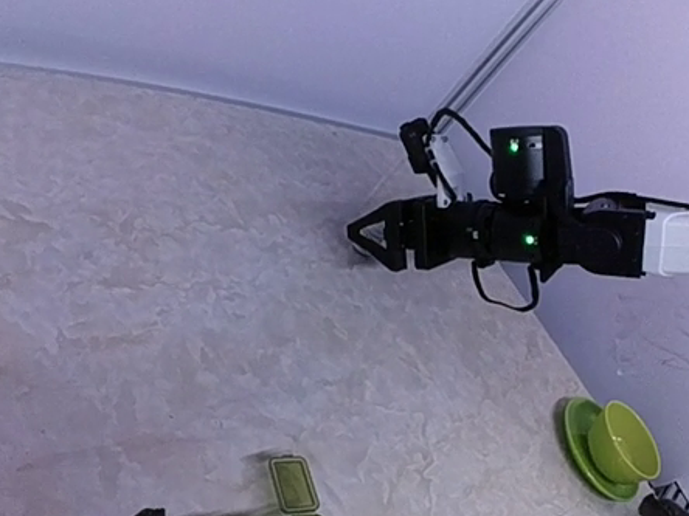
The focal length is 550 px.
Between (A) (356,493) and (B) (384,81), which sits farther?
(B) (384,81)

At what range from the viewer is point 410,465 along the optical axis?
0.439m

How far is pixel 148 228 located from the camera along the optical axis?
45.3cm

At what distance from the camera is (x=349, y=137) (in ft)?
2.638

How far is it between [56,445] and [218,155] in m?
0.370

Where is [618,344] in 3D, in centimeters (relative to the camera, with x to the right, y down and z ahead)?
(41.5, 13.2, 75.6)

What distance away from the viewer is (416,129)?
0.553m

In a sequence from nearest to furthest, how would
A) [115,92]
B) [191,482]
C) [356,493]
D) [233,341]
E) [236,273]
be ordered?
[191,482] → [356,493] → [233,341] → [236,273] → [115,92]

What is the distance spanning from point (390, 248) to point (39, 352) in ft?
1.086

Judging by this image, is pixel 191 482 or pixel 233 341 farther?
pixel 233 341

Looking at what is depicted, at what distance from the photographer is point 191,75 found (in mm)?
647

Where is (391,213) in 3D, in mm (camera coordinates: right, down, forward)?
(45, -43, 519)

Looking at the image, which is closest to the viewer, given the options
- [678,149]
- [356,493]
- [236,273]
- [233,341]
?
[356,493]

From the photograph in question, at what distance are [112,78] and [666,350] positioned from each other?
83.4 cm

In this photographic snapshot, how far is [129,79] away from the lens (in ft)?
1.984

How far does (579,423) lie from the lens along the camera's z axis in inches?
23.85

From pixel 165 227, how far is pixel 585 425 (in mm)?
530

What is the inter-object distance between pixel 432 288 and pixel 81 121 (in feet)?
1.430

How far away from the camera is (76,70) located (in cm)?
55.4

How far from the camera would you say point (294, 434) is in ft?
1.305

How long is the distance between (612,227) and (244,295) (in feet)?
1.036

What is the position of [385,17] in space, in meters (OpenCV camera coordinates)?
(0.052, -0.338, 0.720)
